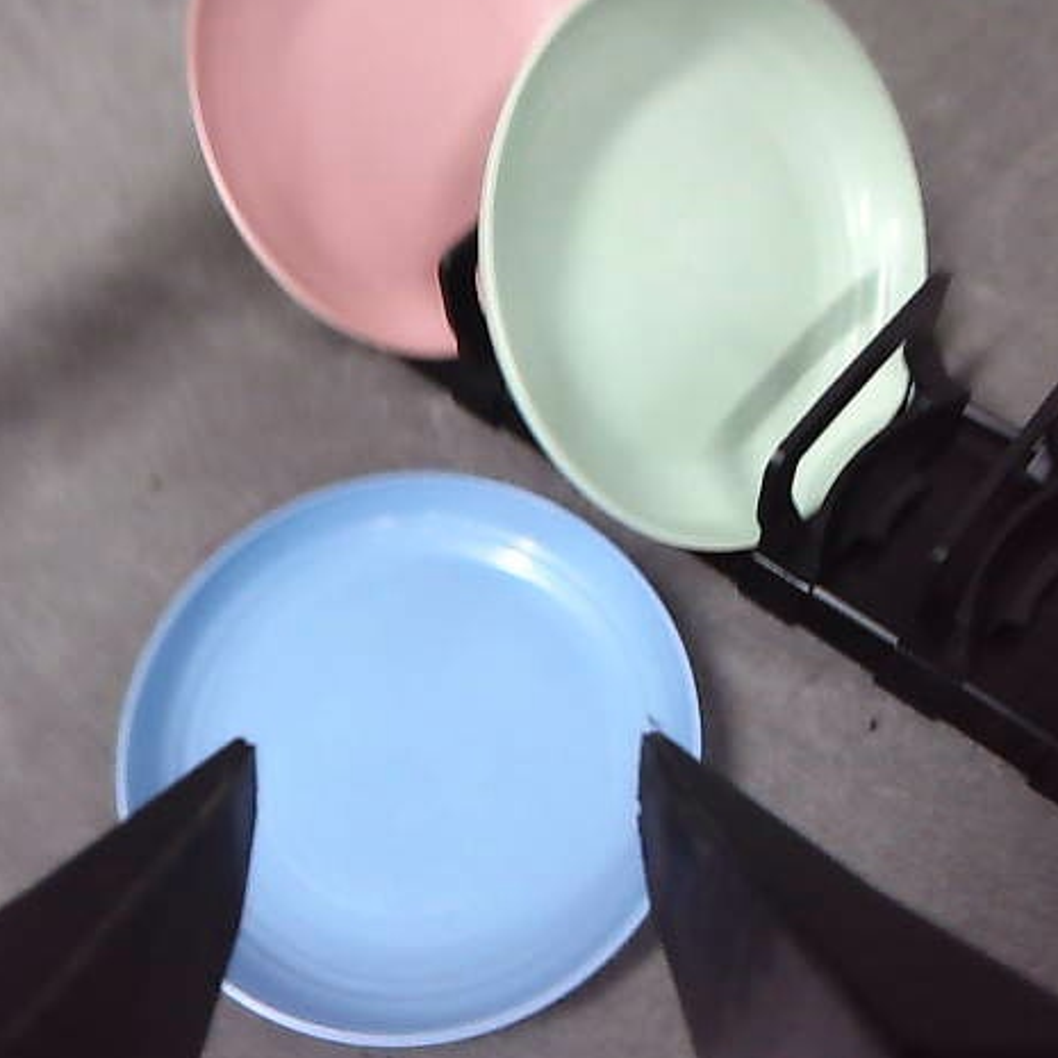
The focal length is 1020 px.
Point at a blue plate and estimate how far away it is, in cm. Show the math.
Position in the image: (412, 745)
Opposite edges: (274, 510), (562, 998)
Apparent size = √((562 − 274)² + (998 − 510)²) = 567 px
Real size ≈ 20.2 cm
Depth = focal length × real size / apparent size = 1020 × 20.2 / 567 = 36.3 cm
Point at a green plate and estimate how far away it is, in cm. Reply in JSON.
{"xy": [697, 255], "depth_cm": 38.2}
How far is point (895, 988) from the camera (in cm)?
7.0
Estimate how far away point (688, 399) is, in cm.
38.3
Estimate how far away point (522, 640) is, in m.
0.385
